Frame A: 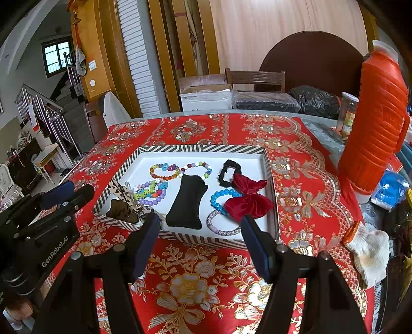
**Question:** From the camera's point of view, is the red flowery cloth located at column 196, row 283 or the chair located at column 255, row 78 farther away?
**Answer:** the chair

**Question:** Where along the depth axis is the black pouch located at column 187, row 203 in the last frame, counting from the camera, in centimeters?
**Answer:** roughly 25.4cm

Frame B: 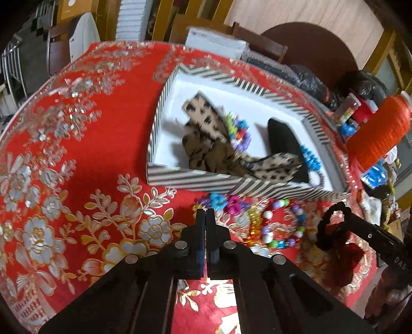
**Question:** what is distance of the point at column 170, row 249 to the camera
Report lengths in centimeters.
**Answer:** roughly 7.8cm

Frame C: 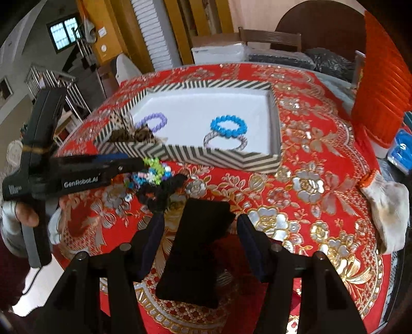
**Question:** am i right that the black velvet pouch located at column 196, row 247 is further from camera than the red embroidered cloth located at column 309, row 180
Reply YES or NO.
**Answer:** NO

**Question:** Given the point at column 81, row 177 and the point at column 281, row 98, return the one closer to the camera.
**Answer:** the point at column 81, row 177

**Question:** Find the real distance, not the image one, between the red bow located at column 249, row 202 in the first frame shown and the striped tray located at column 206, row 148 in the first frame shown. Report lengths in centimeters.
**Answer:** roughly 17.7cm

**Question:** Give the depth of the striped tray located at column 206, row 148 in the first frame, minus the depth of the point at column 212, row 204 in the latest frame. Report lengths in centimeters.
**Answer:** 21.6cm

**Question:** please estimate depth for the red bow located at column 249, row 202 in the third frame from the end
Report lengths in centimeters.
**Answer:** roughly 24.9cm

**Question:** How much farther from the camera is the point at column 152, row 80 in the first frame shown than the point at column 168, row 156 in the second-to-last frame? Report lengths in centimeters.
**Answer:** 86.8cm

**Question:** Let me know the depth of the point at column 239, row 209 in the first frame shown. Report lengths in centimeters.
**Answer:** roughly 23.5cm

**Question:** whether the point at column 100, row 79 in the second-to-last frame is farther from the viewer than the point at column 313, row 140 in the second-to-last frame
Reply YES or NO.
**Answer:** NO

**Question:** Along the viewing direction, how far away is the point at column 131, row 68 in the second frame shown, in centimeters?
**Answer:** roughly 26.0cm

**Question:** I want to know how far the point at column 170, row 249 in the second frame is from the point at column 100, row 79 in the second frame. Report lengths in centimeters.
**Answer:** roughly 32.2cm

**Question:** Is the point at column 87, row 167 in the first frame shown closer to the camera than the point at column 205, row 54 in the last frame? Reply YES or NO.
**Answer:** YES

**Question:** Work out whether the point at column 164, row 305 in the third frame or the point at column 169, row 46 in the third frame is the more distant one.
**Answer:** the point at column 169, row 46 in the third frame

